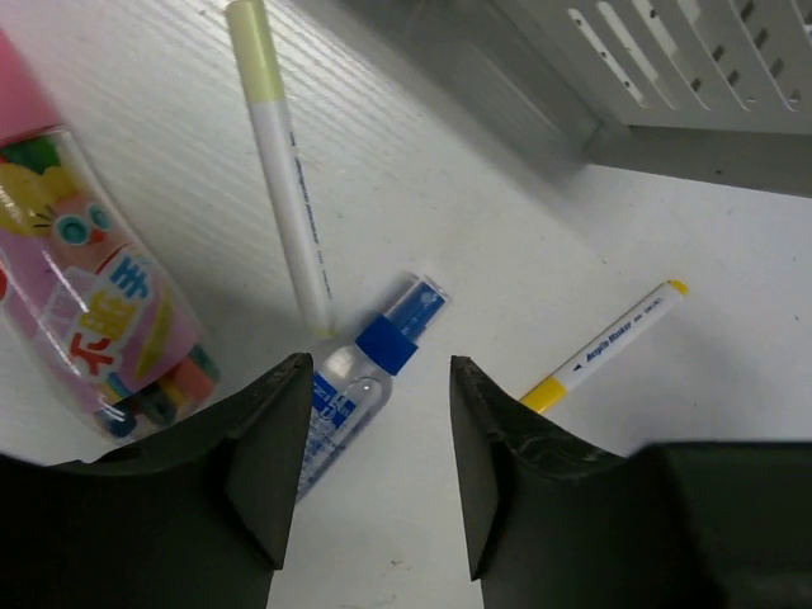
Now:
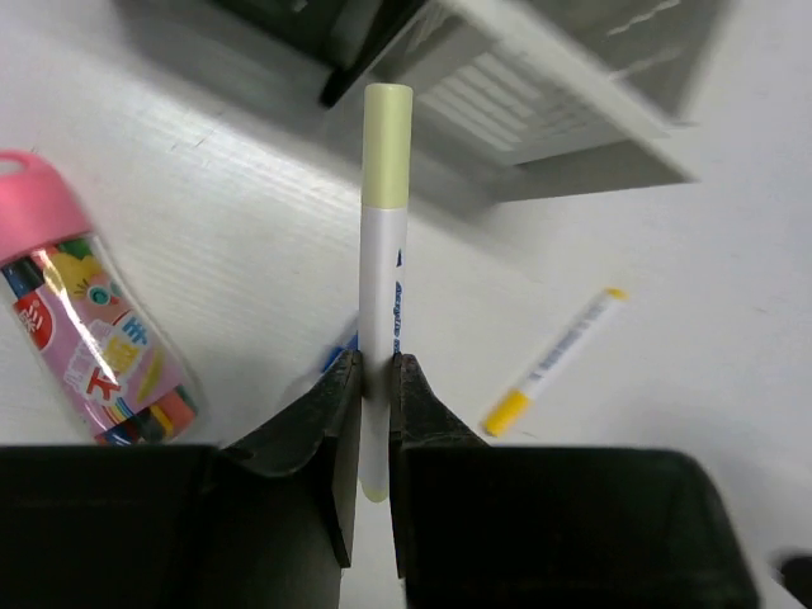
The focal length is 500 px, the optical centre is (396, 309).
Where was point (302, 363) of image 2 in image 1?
[330, 327]
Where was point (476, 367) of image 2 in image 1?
[519, 350]
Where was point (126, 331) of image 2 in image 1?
[116, 282]
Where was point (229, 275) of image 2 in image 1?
[255, 207]
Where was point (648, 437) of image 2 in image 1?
[664, 435]
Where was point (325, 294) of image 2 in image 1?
[371, 247]
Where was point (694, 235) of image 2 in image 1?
[771, 232]
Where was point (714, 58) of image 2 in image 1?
out of view
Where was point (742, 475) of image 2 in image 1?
hidden
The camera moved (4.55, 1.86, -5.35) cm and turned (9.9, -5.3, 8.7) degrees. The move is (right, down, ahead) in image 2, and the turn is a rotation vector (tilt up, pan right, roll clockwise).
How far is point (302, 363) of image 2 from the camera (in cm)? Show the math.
Match in image 1: (330, 327)
Lens distortion: small
With the camera's turn undone = (330, 327) rotated by (-9.9, 5.3, -8.7) degrees = (386, 421)
Disparity in x = 386 - 302 = 84 px
Pixels from centre = 386 - 396 = -10 px
Depth = (focal length * move right - pixels from centre * move ahead) / disparity = (500 * 4.55 - (-10) * (-5.35)) / 84 = (2275 - 53.5) / 84 = 2221.5 / 84 = 26.4 cm
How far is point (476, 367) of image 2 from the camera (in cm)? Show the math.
Match in image 1: (519, 350)
Lens distortion: small
With the camera's turn undone = (519, 350) rotated by (-9.9, 5.3, -8.7) degrees = (585, 417)
Disparity in x = 585 - 476 = 109 px
Pixels from centre = 585 - 396 = 189 px
Depth = (focal length * move right - pixels from centre * move ahead) / disparity = (500 * 4.55 - 189 * (-5.35)) / 109 = (2275 - (-1011.15)) / 109 = 3286.15 / 109 = 30.1 cm
